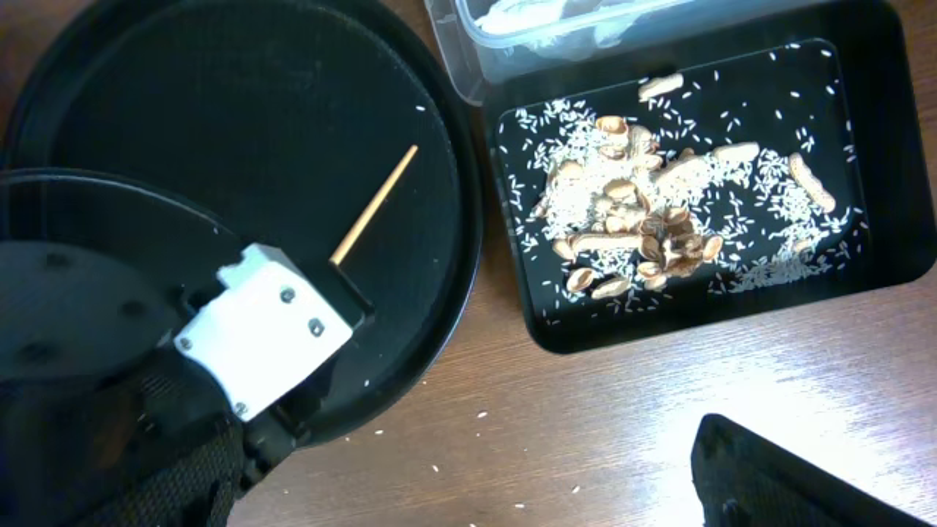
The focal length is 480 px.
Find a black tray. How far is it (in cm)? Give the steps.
Pixel: (854, 60)
Endpoints: (685, 40), (742, 315)
Size in pixels = sqrt((742 - 685)**2 + (315 - 40)**2) = 281 px
Real size ~ 20.1 cm
Depth = focal length * real size / size in pixels = 480 * 20.1 / 281 = 34.3 cm
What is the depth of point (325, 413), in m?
0.363
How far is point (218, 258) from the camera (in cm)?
36.6
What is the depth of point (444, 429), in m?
0.365
